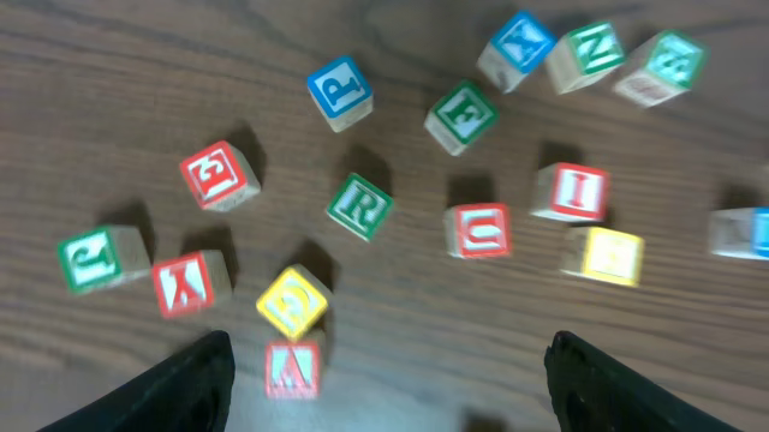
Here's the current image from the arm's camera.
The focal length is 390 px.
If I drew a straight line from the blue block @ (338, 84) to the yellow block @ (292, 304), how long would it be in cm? 12.9 cm
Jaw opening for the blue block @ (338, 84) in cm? 3.0 cm
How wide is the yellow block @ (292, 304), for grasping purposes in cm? 3.2 cm
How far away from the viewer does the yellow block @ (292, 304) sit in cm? 21.9 cm
